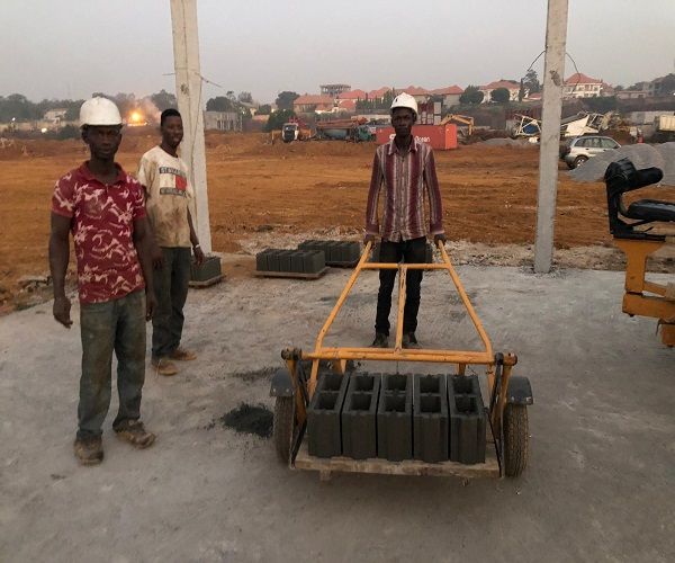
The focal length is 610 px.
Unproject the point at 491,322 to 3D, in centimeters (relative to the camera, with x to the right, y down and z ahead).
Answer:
(156, 42, 618)

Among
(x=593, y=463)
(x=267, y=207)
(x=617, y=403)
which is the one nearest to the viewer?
(x=593, y=463)

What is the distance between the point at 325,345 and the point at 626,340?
279 centimetres

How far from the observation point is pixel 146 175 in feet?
15.5

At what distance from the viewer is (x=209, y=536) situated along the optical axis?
2932 millimetres

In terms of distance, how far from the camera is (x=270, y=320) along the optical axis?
639 centimetres

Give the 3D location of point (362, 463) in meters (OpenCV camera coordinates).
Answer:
(0.13, 0.91, 3.05)

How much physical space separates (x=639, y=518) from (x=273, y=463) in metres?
1.97

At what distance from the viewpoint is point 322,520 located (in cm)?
304

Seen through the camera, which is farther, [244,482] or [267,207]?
[267,207]

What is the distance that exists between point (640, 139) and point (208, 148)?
92.1 feet

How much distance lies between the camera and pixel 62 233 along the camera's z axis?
3.29m

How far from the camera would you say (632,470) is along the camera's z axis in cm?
349

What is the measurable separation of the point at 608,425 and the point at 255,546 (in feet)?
8.21

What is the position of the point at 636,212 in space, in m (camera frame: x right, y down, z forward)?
(2.33, -0.54, 4.75)

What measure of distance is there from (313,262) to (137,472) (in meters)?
4.86

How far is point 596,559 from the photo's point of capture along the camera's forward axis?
2.75 metres

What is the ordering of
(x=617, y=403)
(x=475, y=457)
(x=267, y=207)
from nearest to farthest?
1. (x=475, y=457)
2. (x=617, y=403)
3. (x=267, y=207)

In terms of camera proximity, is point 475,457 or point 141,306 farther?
point 141,306

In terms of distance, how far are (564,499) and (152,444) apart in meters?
2.45

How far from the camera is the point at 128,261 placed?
11.6ft

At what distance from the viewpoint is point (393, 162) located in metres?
5.18

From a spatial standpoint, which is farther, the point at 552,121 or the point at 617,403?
the point at 552,121
